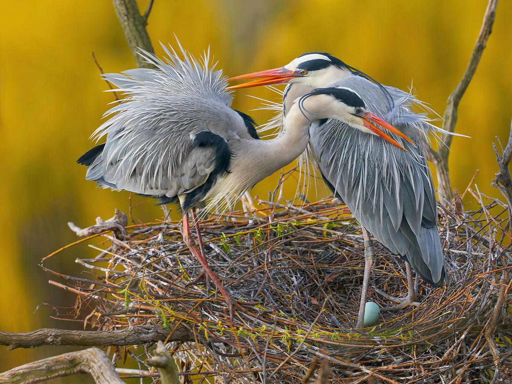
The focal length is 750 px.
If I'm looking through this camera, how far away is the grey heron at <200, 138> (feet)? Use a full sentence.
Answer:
The grey heron at <200, 138> sits 4.0 feet from the camera.
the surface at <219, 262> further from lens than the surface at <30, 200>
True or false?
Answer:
false
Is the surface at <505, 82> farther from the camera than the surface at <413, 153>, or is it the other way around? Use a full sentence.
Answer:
Of the two, the surface at <505, 82> and the surface at <413, 153>, the farther is the surface at <505, 82>.
